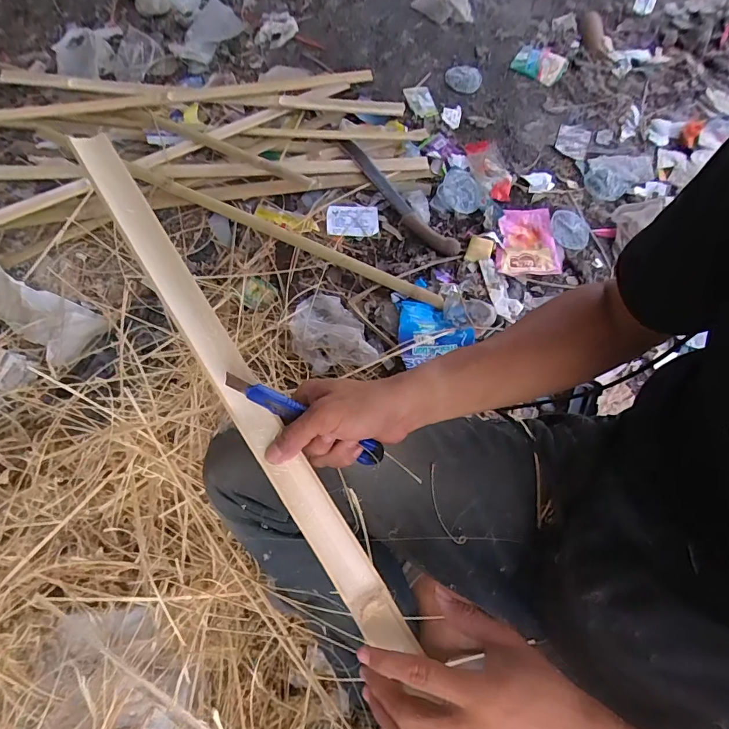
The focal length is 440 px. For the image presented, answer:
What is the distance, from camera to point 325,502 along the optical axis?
0.367 m

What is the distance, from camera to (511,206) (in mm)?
941

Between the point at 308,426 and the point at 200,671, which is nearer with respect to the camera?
the point at 308,426

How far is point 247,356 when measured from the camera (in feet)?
2.474

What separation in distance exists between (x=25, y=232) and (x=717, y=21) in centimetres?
176.8

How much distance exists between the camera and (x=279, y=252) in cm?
87.4

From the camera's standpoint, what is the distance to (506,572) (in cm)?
44.8

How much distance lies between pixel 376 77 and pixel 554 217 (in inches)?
20.91

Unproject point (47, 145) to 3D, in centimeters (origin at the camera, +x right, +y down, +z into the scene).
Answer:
(-65.6, -45.0, 94.1)

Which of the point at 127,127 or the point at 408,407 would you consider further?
the point at 127,127

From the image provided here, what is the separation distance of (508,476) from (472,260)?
54.1 centimetres

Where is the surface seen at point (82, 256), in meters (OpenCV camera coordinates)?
(-0.540, -0.205, 0.856)

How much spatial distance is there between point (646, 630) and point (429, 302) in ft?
2.034

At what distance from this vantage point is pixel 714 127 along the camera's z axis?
1.055m

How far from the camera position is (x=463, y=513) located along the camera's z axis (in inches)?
17.81

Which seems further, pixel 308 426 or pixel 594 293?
pixel 594 293

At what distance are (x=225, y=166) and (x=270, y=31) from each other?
412mm

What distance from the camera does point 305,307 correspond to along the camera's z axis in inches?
32.83

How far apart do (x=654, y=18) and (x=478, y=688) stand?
64.15 inches

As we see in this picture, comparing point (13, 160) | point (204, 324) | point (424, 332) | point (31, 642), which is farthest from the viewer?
point (13, 160)

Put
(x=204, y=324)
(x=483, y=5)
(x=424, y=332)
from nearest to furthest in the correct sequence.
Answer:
(x=204, y=324) → (x=424, y=332) → (x=483, y=5)

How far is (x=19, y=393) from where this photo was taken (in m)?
0.708

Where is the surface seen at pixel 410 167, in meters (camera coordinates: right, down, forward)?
(0.100, -0.418, 0.960)
